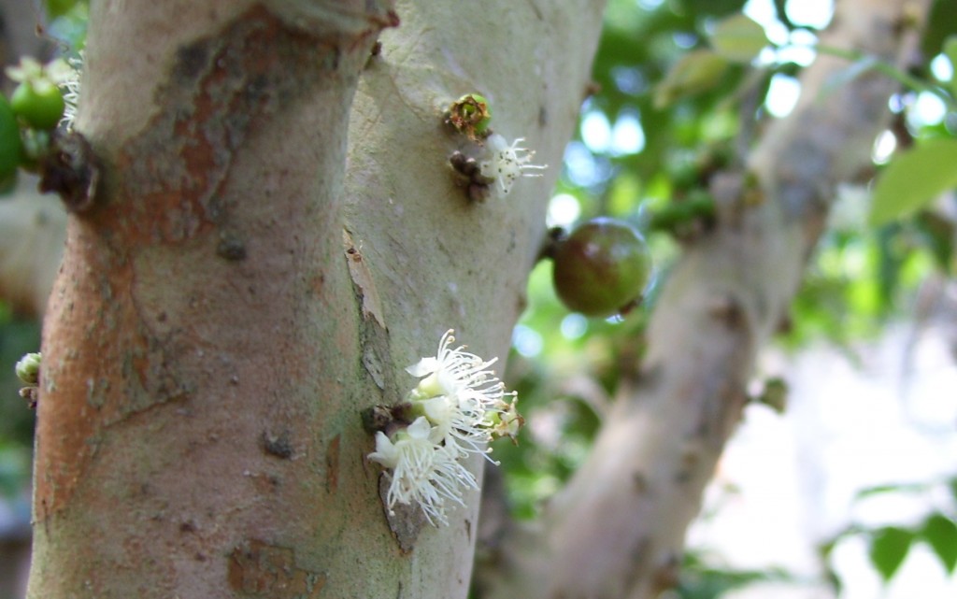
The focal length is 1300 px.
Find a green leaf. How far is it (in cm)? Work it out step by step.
Position in the image: (690, 77)
Endpoints: (654, 98), (722, 56)
Apparent span = sqrt((722 - 654)^2 + (98 - 56)^2) = 80 px
Physical span ≈ 2.3 cm
Depth = focal length * physical span / apparent span = 1300 * 2.3 / 80 = 37.4 cm
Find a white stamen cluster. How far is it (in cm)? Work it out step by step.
Position in the image: (445, 430)
Endpoints: (408, 505), (478, 357)
Apparent span = sqrt((478 - 408)^2 + (505 - 357)^2) = 164 px
Physical span ≈ 2.5 cm
Depth = focal length * physical span / apparent span = 1300 * 2.5 / 164 = 19.8 cm
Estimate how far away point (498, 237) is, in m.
0.219
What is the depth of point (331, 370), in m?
0.183
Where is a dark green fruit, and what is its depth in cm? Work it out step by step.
Position in the image: (602, 268)
Endpoints: (564, 305), (637, 232)
Apparent span = sqrt((637 - 564)^2 + (305 - 232)^2) = 103 px
Physical span ≈ 2.0 cm
Depth = focal length * physical span / apparent span = 1300 * 2.0 / 103 = 25.2 cm
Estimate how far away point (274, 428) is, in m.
0.178
